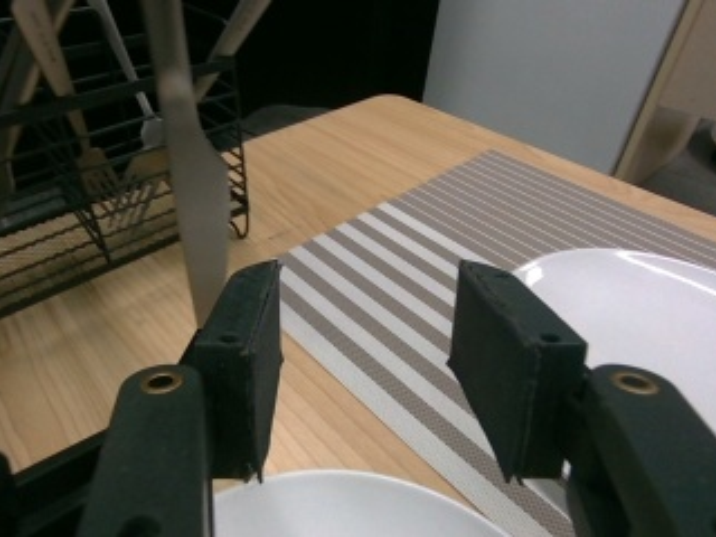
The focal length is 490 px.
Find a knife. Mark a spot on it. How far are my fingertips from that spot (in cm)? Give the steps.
Where the fingertips would meet: pixel (365, 296), depth ~ 11.2 cm
Knife: pixel (198, 168), depth ~ 17.1 cm
Ahead = object depth - fingertip depth = 17.1 - 11.2 = 5.9 cm
Right of the fingertips ~ -5.4 cm
Down from the fingertips ~ -4.1 cm
Total distance = sqrt(ahead**2 + right**2 + down**2) = sqrt(5.9**2 + (-5.4)**2 + (-4.1)**2) = 9.0 cm
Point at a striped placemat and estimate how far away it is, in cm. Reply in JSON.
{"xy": [495, 213], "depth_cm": 39.1}
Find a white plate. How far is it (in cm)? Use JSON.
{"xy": [665, 318], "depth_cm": 29.6}
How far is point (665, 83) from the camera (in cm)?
123.7
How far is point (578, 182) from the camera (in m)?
0.431
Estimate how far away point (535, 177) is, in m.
0.437
